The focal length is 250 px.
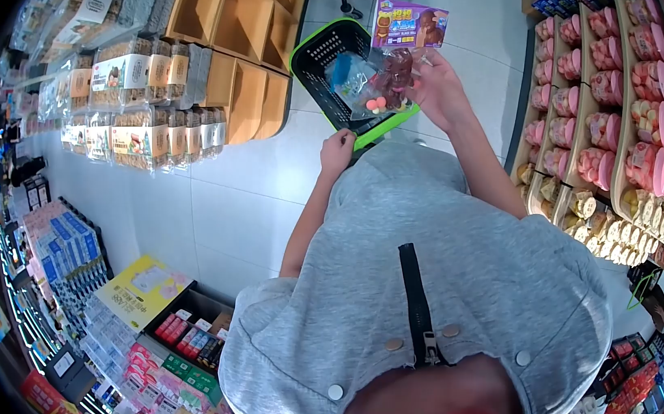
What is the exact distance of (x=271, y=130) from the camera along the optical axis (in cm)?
138.1

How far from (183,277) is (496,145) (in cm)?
272.7

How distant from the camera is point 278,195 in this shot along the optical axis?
159.2 cm

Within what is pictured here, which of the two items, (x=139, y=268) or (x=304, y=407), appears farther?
(x=139, y=268)

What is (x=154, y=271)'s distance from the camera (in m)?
1.902

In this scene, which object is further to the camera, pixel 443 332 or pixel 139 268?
pixel 139 268

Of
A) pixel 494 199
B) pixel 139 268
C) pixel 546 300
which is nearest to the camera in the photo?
pixel 546 300

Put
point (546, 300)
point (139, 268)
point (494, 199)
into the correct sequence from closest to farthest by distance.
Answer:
point (546, 300)
point (494, 199)
point (139, 268)

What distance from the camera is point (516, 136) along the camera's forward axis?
3.797 ft

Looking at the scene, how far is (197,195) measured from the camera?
175.6 cm

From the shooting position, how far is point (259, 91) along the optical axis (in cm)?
104.9

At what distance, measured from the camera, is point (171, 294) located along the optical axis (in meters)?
1.714

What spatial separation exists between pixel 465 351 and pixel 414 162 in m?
0.377

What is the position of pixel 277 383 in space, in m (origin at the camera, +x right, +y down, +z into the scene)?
(-0.050, 0.153, 0.173)

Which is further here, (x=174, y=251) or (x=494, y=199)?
(x=174, y=251)

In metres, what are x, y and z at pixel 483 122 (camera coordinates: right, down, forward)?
(0.903, -0.511, 1.235)

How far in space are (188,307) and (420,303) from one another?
86.31 inches

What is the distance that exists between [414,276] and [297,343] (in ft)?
0.422

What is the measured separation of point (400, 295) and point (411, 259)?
4.7 centimetres

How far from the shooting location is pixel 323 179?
55.4cm

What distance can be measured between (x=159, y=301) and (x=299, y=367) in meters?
2.091

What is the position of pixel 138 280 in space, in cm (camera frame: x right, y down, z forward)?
(-182.0, 68.3, 173.3)

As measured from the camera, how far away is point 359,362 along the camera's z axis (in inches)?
6.97
